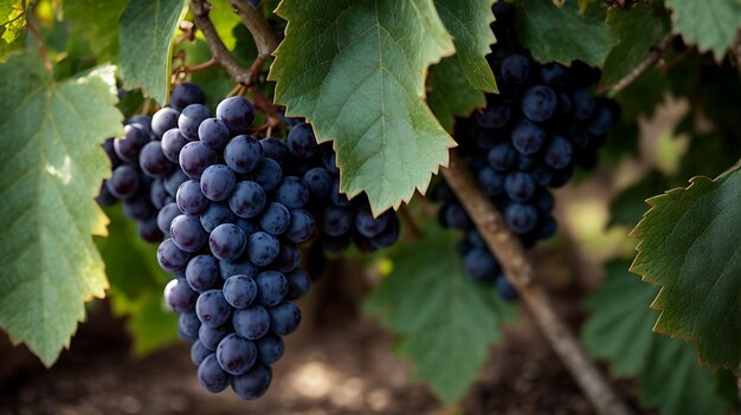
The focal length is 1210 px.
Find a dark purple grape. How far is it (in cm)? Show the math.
Position in the image: (236, 354)
Edge pixels: (224, 337), (247, 369)
Span in the image = √((247 - 224)² + (369 - 337)²) = 39 px
Actual span ≈ 1.7 cm
Depth = focal length · actual span / span in the image = 1210 · 1.7 / 39 = 52.7 cm
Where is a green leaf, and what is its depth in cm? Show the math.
Position in the image: (439, 315)
Edge pixels: (411, 244), (468, 387)
Span in the image = √((468 - 411)² + (387 - 244)²) = 154 px
Actual span ≈ 9.7 cm
Depth = focal length · actual span / span in the image = 1210 · 9.7 / 154 = 76.2 cm
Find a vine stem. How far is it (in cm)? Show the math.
Position in the image: (640, 66)
Edge pixels: (598, 92), (674, 37)
Span in the image = √((674 - 598)² + (92 - 37)²) = 94 px
Actual span ≈ 4.5 cm
Depth = focal length · actual span / span in the image = 1210 · 4.5 / 94 = 57.9 cm
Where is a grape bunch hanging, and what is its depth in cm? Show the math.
Position in the image: (234, 226)
Edge pixels: (182, 84), (270, 380)
Span in the image = √((270 - 182)² + (380 - 84)²) = 309 px
Actual span ≈ 13.6 cm
Depth = focal length · actual span / span in the image = 1210 · 13.6 / 309 = 53.3 cm
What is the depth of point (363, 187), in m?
0.519
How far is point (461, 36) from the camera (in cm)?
51.7
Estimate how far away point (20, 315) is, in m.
0.547
